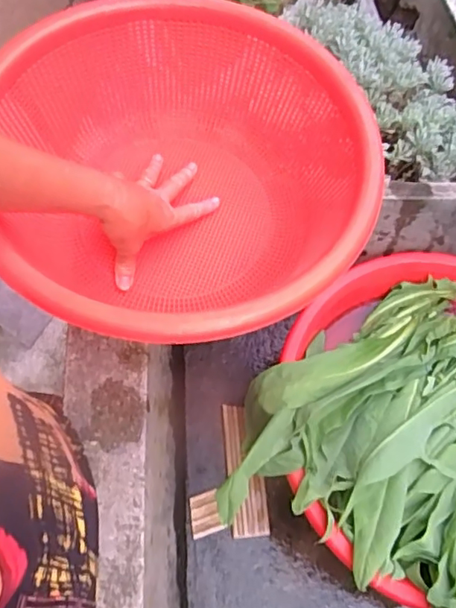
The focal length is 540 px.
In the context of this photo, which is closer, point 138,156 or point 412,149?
point 138,156

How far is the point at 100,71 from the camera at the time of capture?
23.05 inches

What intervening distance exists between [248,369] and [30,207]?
42.0 cm

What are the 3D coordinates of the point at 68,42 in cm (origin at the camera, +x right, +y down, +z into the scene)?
(-16.7, -27.4, 55.1)

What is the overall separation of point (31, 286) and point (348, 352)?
0.395m

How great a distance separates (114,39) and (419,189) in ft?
1.296

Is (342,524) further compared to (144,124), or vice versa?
(144,124)

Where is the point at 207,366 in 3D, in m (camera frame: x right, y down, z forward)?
(-0.029, 0.087, 0.772)

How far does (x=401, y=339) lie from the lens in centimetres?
70.3

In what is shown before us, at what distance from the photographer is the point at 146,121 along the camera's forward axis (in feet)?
2.084

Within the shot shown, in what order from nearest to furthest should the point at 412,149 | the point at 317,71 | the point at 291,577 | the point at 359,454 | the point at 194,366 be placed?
the point at 317,71 → the point at 359,454 → the point at 291,577 → the point at 194,366 → the point at 412,149

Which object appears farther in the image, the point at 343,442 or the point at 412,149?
the point at 412,149

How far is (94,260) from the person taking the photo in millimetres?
573

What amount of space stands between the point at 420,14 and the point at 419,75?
0.708m

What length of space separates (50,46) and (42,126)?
8.3 centimetres

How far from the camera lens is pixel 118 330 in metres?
0.409

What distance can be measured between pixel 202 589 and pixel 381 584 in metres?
0.224

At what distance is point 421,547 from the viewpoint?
0.562m

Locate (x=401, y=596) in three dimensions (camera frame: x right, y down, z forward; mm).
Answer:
(175, 293, 564)

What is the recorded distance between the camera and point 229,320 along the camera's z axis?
414mm

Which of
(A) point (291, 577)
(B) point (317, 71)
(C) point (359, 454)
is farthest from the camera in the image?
(A) point (291, 577)

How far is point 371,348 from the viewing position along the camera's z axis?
685 mm

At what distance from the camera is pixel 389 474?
1.909 ft
